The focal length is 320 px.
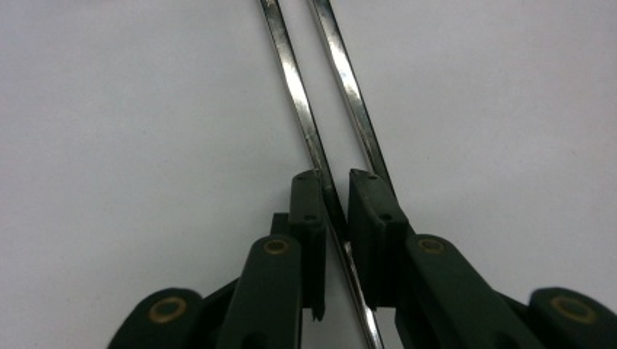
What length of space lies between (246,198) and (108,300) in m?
0.059

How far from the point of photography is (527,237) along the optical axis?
116mm

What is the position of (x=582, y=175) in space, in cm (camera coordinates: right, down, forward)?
(10.3, 0.0, 11.7)

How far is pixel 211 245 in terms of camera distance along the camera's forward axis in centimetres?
11.1

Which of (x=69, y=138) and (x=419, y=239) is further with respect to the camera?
(x=69, y=138)

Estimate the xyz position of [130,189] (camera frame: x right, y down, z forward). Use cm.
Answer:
(-6.2, 0.5, 11.0)

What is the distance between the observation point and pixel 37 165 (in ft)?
0.357

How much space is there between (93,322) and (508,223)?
15.2 cm

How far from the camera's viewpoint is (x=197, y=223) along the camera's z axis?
0.111 metres

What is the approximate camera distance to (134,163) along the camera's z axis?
0.362ft

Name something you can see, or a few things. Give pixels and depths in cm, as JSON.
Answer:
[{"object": "table", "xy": [109, 146], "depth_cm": 11.0}]

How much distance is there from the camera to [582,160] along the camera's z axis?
0.117m

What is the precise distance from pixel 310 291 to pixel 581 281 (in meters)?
0.111

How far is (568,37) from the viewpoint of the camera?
0.118m

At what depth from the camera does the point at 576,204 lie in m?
0.117

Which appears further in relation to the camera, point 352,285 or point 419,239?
point 352,285

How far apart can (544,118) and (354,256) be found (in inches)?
3.65
